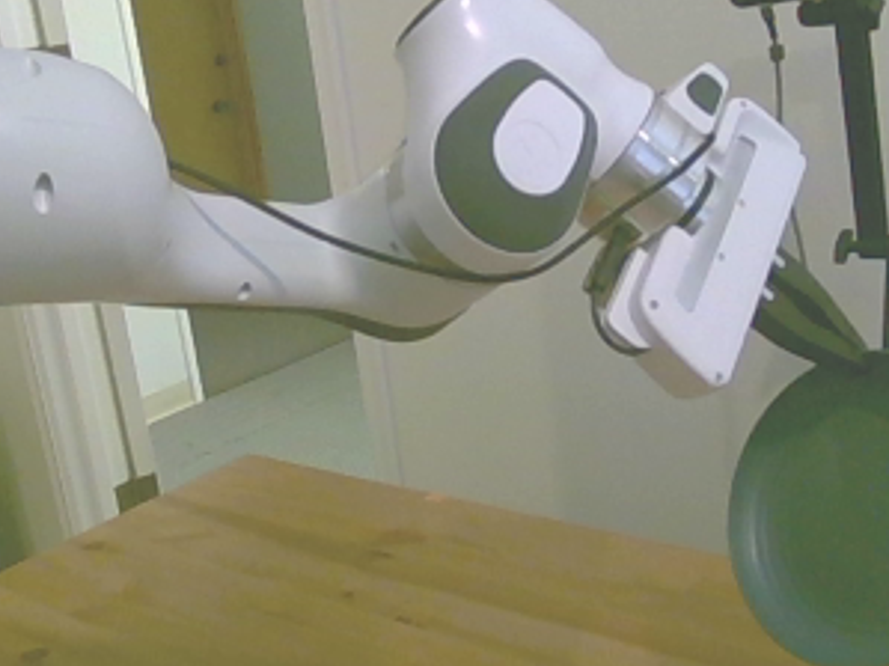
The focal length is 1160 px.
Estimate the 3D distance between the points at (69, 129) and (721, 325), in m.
0.373
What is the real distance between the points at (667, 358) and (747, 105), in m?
0.182
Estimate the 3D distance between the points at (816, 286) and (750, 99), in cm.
12.2
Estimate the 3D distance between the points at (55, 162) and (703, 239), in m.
0.377
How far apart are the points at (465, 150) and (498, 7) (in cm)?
10.0
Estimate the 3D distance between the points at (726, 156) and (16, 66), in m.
0.423
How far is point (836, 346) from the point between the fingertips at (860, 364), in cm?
3.4
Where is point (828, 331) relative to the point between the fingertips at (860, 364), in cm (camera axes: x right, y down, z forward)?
-2.8, -2.1, -2.2
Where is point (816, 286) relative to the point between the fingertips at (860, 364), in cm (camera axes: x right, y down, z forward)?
-3.3, -4.8, -1.5
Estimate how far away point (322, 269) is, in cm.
64.8
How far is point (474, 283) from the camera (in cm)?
61.3
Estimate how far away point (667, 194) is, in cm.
64.4
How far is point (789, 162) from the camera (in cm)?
72.4
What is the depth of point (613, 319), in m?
0.637
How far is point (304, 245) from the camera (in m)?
0.645
